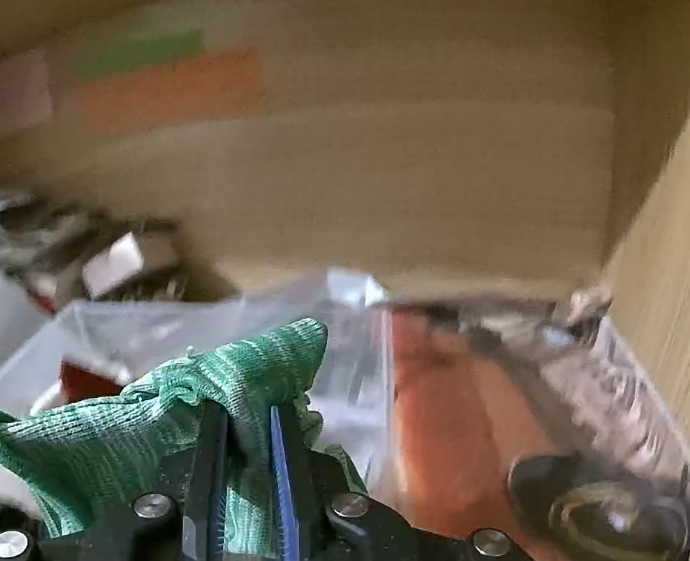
### I want to know how far the spot at (454, 556) is from the camera.
[A] 44 mm
[B] 69 mm
[C] 28 mm
[D] 18 mm
[B] 69 mm

### depth from camera for the spot at (113, 213)
[A] 445 mm
[B] 296 mm
[A] 445 mm

### I need to know which is nearer the camera, the spot at (50, 211) or the spot at (465, 0).
[A] the spot at (50, 211)
[B] the spot at (465, 0)
[B] the spot at (465, 0)

